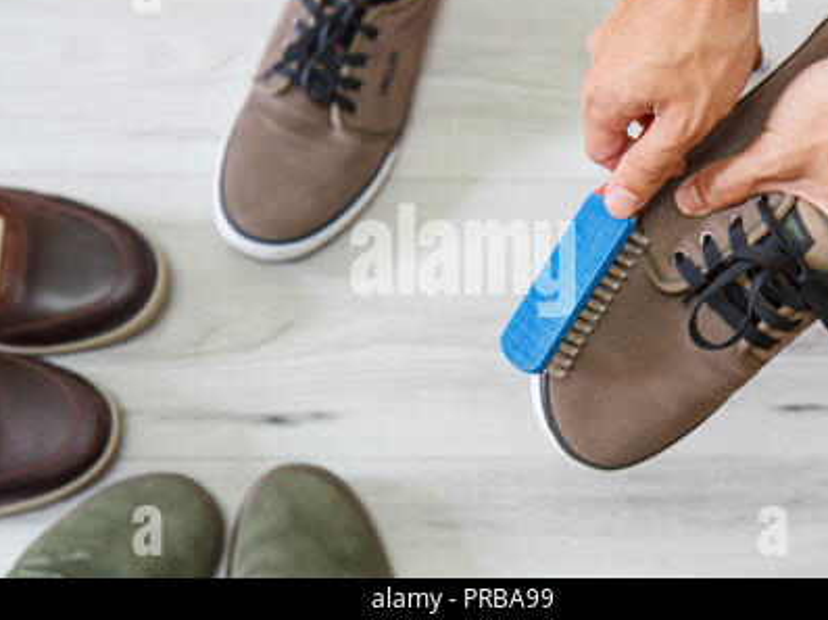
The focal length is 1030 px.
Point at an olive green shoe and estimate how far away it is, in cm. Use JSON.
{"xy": [132, 535], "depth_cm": 62.5}
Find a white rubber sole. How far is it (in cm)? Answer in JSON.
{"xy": [305, 243], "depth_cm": 63.7}
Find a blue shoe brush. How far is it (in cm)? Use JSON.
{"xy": [572, 289], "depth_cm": 55.7}
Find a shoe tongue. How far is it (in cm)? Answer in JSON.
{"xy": [822, 239], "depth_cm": 52.3}
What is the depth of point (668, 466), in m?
0.65
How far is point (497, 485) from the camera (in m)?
0.64
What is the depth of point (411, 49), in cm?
65.3
